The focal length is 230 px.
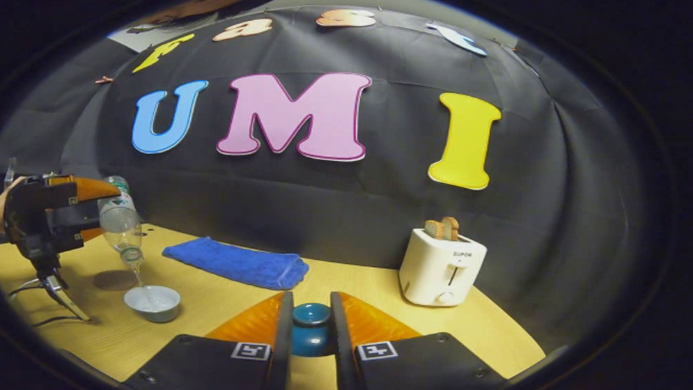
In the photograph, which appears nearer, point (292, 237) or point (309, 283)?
point (309, 283)

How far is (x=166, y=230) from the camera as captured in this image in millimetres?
608

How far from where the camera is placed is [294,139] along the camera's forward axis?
532mm

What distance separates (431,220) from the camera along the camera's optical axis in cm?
53.8

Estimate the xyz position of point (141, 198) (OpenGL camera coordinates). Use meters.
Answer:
(-0.728, 0.009, -0.542)

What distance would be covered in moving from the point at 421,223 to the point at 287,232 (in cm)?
35.7

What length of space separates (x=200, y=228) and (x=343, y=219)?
470 millimetres

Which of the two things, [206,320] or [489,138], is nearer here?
[206,320]

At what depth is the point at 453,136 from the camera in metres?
0.50

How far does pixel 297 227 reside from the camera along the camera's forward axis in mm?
577

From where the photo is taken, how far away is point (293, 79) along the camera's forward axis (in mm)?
531

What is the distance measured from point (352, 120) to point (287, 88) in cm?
21.0

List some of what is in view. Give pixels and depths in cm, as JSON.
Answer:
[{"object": "toaster", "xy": [442, 268], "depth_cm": 33.4}, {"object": "teacup lid", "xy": [310, 330], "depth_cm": 10.1}]

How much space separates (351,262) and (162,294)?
18.68 inches

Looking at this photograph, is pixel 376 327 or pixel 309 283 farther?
pixel 309 283

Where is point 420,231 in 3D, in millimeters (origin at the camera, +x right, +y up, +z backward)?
(173, -92, -487)

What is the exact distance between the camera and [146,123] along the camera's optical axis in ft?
1.65

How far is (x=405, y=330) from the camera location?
8.4 centimetres
